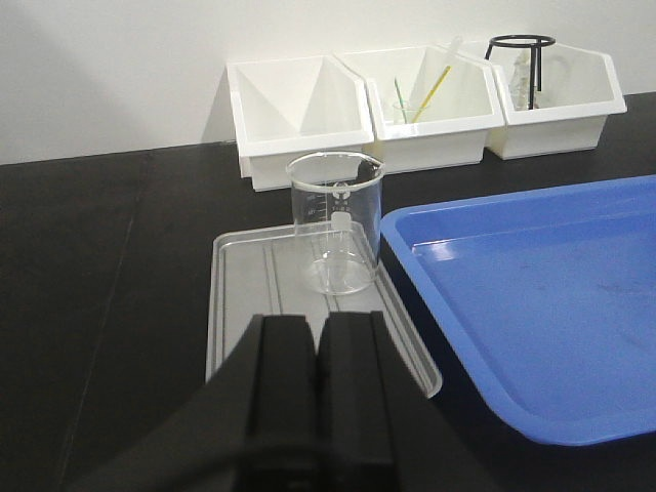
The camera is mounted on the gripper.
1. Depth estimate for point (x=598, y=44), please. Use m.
Depth: 0.823 meters.
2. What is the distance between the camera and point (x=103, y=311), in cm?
40.9 centimeters, roughly.
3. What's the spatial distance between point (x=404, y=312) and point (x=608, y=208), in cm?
It comes to 25.8 centimeters.
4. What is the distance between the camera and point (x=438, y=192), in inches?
22.4 inches or so.
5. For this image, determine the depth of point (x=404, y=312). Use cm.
Looks like 36.7 centimeters.
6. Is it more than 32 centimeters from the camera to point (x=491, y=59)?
Yes
